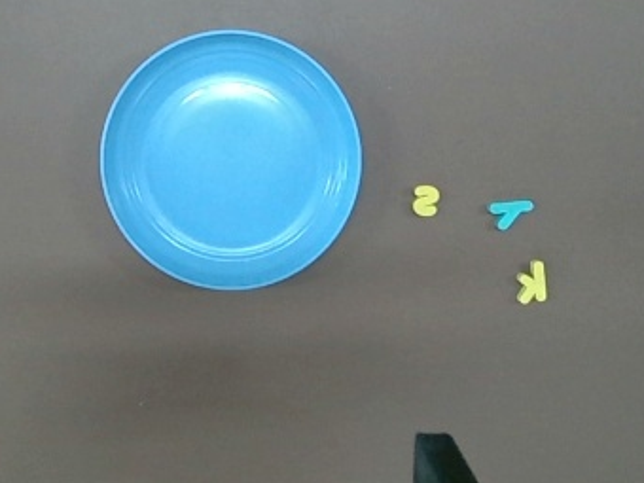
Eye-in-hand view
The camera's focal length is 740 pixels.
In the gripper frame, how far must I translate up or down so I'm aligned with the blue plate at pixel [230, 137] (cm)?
Should be 5.4 centimetres up.

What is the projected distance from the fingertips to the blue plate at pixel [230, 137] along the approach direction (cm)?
Still 41.4 centimetres.

